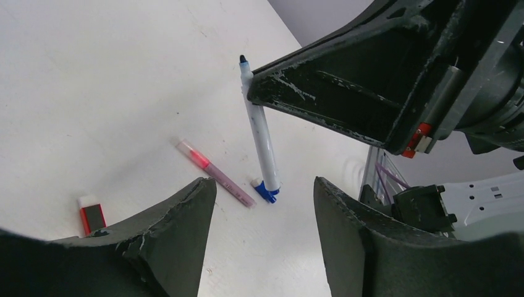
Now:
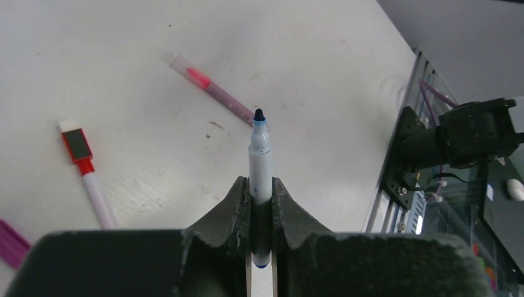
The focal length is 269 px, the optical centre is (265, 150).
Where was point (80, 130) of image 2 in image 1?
[99, 205]
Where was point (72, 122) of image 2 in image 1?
[91, 197]
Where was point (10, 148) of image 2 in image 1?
[32, 222]
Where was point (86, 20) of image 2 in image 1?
[111, 107]
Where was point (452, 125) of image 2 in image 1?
[402, 205]
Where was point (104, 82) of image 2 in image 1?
[121, 161]
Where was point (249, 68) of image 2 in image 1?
[240, 151]
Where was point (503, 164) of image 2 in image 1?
[447, 235]
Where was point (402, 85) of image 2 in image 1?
[361, 165]
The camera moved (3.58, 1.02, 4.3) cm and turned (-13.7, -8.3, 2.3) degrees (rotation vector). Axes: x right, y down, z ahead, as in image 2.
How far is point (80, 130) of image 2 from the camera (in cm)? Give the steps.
In image 1: (99, 205)
Lens distortion: small
With the camera's turn undone = (99, 205) rotated by (13.7, 8.3, -2.3) degrees = (152, 144)
Shift in x = 152 - 80 = 72 px
Pixels from centre = 152 - 265 = -113 px
Depth = (focal length * move right - pixels from centre * move ahead) / shift = (269 * 3.58 - (-113) * 4.3) / 72 = (963.02 - (-485.9)) / 72 = 1448.92 / 72 = 20.1 cm
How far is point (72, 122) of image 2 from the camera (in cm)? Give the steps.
In image 1: (91, 197)
Lens distortion: small
With the camera's turn undone = (91, 197) rotated by (13.7, 8.3, -2.3) degrees = (145, 137)
Shift in x = 145 - 72 = 73 px
Pixels from centre = 145 - 265 = -120 px
Depth = (focal length * move right - pixels from centre * move ahead) / shift = (269 * 3.58 - (-120) * 4.3) / 73 = (963.02 - (-516)) / 73 = 1479.02 / 73 = 20.3 cm
